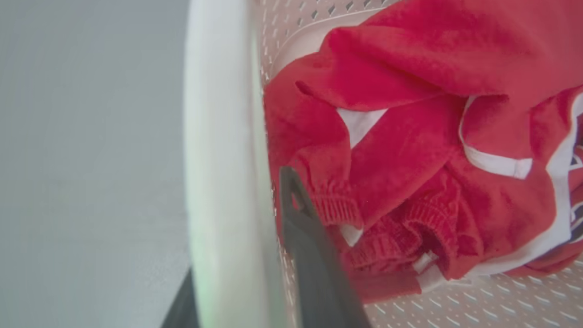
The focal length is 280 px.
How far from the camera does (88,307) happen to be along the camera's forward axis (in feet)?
0.766

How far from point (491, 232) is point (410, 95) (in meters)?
0.106

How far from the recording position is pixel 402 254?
0.626ft

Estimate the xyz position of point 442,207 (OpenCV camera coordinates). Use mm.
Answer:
(99, 29, 190)

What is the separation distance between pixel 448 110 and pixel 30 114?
1.132ft

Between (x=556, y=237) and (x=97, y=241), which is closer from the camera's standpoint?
(x=556, y=237)

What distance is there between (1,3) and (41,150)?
0.145 metres

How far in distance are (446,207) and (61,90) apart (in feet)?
1.077

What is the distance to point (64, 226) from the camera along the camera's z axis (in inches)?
9.09

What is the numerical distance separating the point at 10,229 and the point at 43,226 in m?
0.036

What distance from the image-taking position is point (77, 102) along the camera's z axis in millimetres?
237

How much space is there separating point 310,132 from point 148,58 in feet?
0.566

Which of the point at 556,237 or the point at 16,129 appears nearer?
the point at 556,237

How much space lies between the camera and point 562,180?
18.7 cm

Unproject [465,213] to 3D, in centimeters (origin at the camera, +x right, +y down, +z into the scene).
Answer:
(11.4, 3.2, 19.0)

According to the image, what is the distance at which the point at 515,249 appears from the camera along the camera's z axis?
19.1 cm

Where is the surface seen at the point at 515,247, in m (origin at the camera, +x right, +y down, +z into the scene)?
(0.149, 0.056, 0.191)

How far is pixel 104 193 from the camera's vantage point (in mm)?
234

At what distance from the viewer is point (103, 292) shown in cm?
23.3

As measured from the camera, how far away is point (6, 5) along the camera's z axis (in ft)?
0.746

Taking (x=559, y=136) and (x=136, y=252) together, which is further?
(x=136, y=252)
